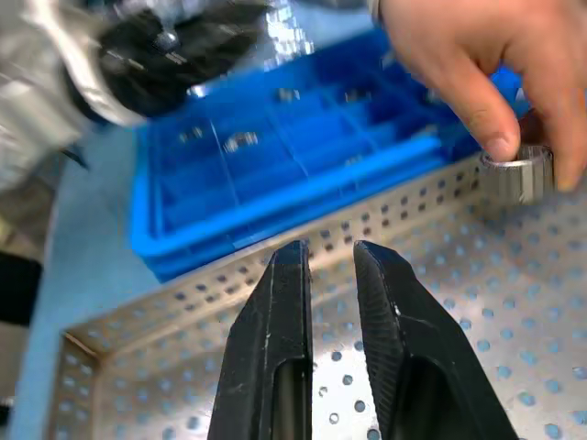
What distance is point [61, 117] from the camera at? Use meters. 0.233
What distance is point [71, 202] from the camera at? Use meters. 0.380
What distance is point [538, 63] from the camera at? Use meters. 0.162
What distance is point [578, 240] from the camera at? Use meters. 0.221
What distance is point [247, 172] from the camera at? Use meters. 0.305
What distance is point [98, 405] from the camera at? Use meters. 0.216
